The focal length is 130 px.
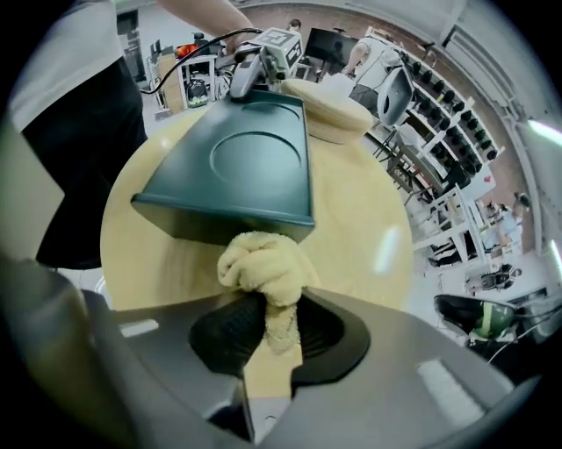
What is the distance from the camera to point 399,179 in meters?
1.17

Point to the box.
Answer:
(233, 171)

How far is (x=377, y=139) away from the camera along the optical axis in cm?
221.0

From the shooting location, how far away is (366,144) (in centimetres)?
208.3

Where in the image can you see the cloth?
[264, 267]
